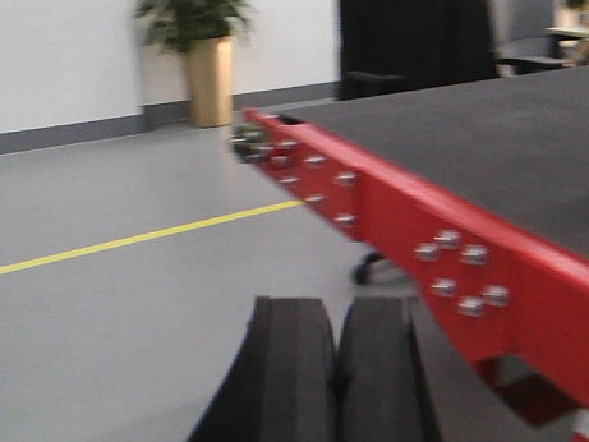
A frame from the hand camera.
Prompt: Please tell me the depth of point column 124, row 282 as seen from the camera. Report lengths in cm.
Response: 220.3 cm

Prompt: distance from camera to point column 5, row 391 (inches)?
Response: 67.9 in

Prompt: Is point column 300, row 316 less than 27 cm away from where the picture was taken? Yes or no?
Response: yes

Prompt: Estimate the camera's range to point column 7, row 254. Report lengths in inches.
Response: 97.3 in

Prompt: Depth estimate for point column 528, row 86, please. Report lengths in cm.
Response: 91.8 cm

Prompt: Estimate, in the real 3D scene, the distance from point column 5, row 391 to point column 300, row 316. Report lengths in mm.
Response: 1821 mm

